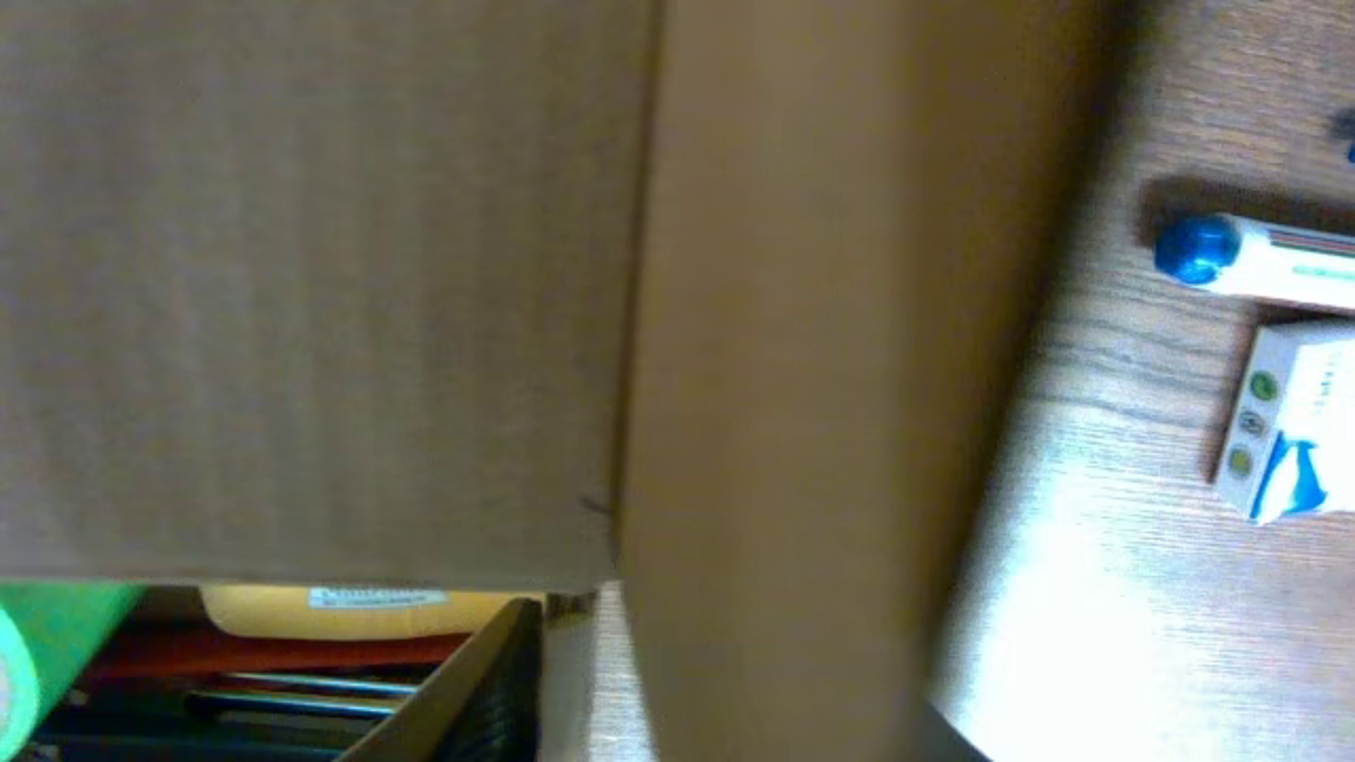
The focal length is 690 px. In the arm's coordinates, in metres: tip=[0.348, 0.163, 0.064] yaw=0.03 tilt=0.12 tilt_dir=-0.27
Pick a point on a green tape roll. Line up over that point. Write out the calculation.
Green tape roll: at (58, 617)
Where the gripper would land: (640, 407)
Gap right in the picture ≈ -0.109 m
Gap up in the picture ≈ -0.021 m
Picture right, in the arm's axes = (cos(yaw), sin(yaw)) = (cos(0.03), sin(0.03)) = (1.000, 0.030)
Picture up, in the arm's axes = (-sin(yaw), cos(yaw)) = (-0.030, 1.000)
Move = gap right · picture right + gap up · picture up = -0.109 · (1.000, 0.030) + (-0.021) · (-0.030, 1.000) = (-0.108, -0.024) m
Target = tip + move = (0.348, 0.163) + (-0.108, -0.024) = (0.240, 0.139) m
Distance to move = √((-0.108)² + (-0.024)²) = 0.111 m
Lined up before the move (within 0.02 m)? 0.111 ≥ 0.02, so no
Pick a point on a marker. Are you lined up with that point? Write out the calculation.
Marker: at (1231, 255)
Where the gripper would land: (640, 407)
Gap right in the picture ≈ 0.123 m
Gap up in the picture ≈ 0.033 m
Picture right, in the arm's axes = (cos(yaw), sin(yaw)) = (cos(0.03), sin(0.03)) = (1.000, 0.030)
Picture up, in the arm's axes = (-sin(yaw), cos(yaw)) = (-0.030, 1.000)
Move = gap right · picture right + gap up · picture up = 0.123 · (1.000, 0.030) + 0.033 · (-0.030, 1.000) = (0.122, 0.037) m
Target = tip + move = (0.348, 0.163) + (0.122, 0.037) = (0.470, 0.200) m
Distance to move = √(0.122² + 0.037²) = 0.127 m
Lined up (within 0.02 m)? 0.127 ≥ 0.02, so no
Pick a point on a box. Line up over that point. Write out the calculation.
Box: at (1286, 454)
Where the gripper would land: (640, 407)
Gap right in the picture ≈ 0.160 m
Gap up in the picture ≈ -0.018 m
Picture right, in the arm's axes = (cos(yaw), sin(yaw)) = (cos(0.03), sin(0.03)) = (1.000, 0.030)
Picture up, in the arm's axes = (-sin(yaw), cos(yaw)) = (-0.030, 1.000)
Move = gap right · picture right + gap up · picture up = 0.160 · (1.000, 0.030) + (-0.018) · (-0.030, 1.000) = (0.161, -0.013) m
Target = tip + move = (0.348, 0.163) + (0.161, -0.013) = (0.509, 0.150) m
Distance to move = √(0.161² + (-0.013)²) = 0.162 m
Lined up before the move (within 0.02 m)? 0.162 ≥ 0.02, so no
